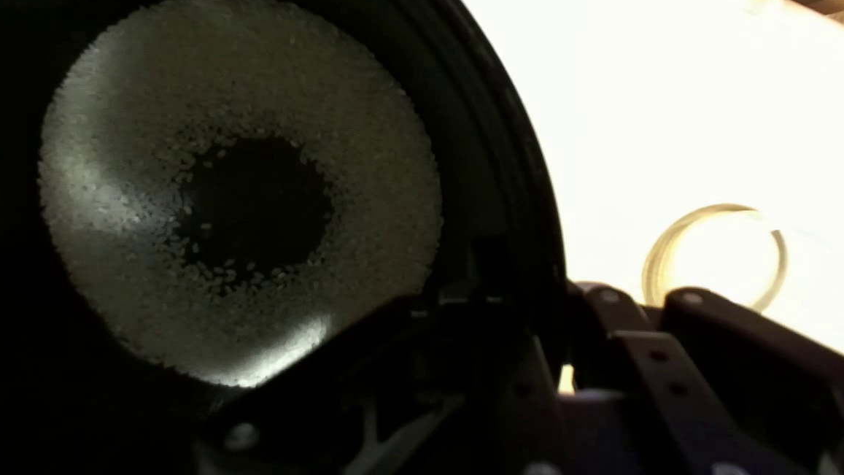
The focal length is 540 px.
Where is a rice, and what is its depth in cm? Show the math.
Position in the image: (214, 61)
Edges: (67, 272), (396, 82)
Size in the image = sqrt((396 - 67)^2 + (272 - 82)^2) = 380 px
Actual size: about 14.8 cm
Depth = focal length * actual size / size in the image = 540 * 14.8 / 380 = 21.0 cm
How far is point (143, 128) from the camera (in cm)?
20.0
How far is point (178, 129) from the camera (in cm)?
20.0
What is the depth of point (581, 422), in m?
0.089
